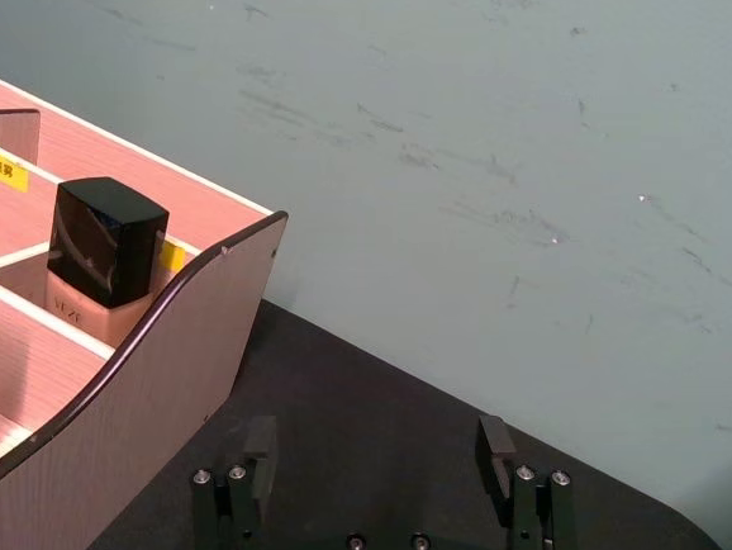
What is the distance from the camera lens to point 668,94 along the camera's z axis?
317 millimetres

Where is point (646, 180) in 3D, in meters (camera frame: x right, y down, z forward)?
(0.188, -0.063, 0.337)

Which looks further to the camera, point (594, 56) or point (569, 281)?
point (569, 281)

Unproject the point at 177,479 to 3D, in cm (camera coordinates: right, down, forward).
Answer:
(-10.1, 11.0, 26.5)

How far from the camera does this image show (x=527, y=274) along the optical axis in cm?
38.4

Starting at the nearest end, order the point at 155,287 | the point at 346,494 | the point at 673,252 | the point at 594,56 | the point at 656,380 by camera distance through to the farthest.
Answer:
the point at 155,287 < the point at 346,494 < the point at 594,56 < the point at 673,252 < the point at 656,380

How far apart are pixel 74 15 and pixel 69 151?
21.0 cm

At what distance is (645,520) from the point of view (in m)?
0.385

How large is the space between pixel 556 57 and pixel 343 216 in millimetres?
191

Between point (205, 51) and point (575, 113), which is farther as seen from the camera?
point (205, 51)

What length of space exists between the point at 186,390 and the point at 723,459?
40.2cm

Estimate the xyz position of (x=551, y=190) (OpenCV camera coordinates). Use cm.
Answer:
(13.2, -6.0, 35.8)

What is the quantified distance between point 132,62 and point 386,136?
23.2 centimetres

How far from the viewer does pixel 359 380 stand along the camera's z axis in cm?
39.1

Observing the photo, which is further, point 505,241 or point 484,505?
point 505,241

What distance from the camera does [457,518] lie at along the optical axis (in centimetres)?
31.6

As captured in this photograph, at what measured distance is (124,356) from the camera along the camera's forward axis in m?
0.173

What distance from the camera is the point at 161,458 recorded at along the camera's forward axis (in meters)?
0.258

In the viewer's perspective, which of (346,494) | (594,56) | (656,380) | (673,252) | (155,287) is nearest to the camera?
(155,287)

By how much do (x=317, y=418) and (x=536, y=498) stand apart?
0.740 ft

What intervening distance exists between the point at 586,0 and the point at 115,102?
15.06 inches

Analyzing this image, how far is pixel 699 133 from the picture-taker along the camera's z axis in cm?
31.9

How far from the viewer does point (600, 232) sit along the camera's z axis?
14.08 inches
